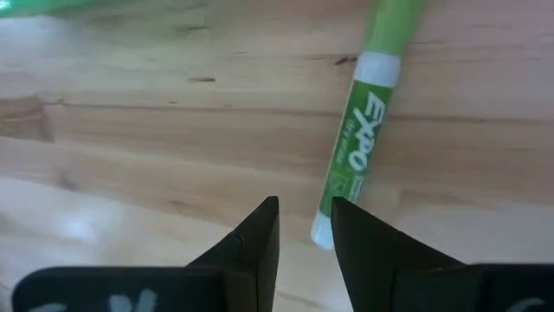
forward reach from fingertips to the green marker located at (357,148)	0.5 inches
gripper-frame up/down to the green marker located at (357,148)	0.7 inches up
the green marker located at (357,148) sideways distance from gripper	0.8 inches to the right
